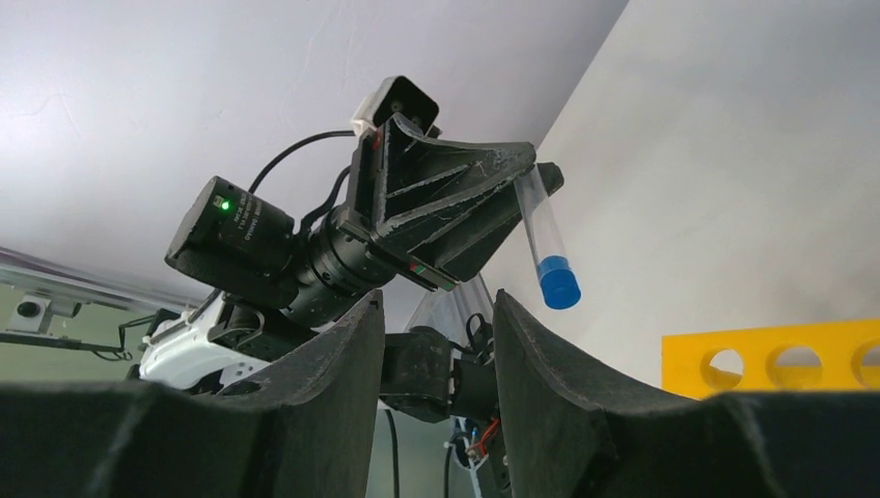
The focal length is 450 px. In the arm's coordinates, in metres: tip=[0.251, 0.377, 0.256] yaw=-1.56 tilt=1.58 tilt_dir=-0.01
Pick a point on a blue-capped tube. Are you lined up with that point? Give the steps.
Blue-capped tube: at (557, 280)
Where the gripper would land if lowered straight down: (844, 422)
Offset right in the picture ≈ 0.021 m (as if seen from straight overhead; perspective puts the point's pixel left of the landing spot)
Offset up in the picture ≈ 0.006 m
Picture right, in the arm's axes = (cos(yaw), sin(yaw)) = (cos(-1.56), sin(-1.56)) = (0.011, -1.000)
Picture up, in the arm's axes = (-sin(yaw), cos(yaw)) = (1.000, 0.011)
Move = offset right * picture right + offset up * picture up = 0.021 * (0.011, -1.000) + 0.006 * (1.000, 0.011) = (0.006, -0.021) m
New position = tip + move = (0.251, 0.377) + (0.006, -0.021) = (0.257, 0.356) m
Length of the move = sqrt(0.006^2 + (-0.021)^2) = 0.022 m
Lined up (within 0.02 m)? 0.022 >= 0.02, so no
